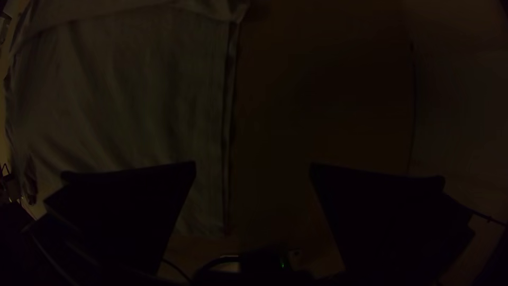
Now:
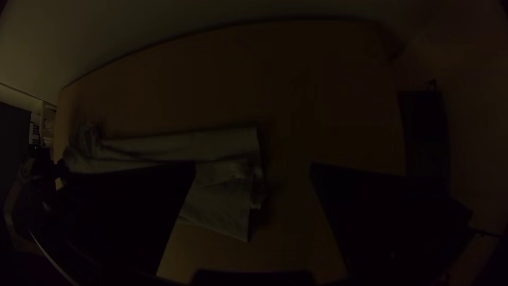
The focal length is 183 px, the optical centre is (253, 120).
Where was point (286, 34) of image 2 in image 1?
out of view
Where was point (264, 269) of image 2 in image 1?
[234, 158]
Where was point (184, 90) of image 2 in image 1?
out of view
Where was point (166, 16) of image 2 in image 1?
out of view
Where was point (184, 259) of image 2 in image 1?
[96, 142]
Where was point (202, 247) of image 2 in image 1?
[126, 106]
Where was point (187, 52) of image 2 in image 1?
out of view
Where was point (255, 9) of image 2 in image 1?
out of view
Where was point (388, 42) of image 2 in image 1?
out of view
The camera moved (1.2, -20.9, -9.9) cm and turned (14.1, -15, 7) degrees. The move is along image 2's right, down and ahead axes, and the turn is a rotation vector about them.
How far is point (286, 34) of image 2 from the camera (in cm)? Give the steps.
In image 1: out of view, so can't triangulate
Depth by eye ≈ 34.0 cm
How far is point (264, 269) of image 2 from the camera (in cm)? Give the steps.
In image 1: (234, 158)
Lens distortion: too large to triangulate
Depth by eye ≈ 26.5 cm
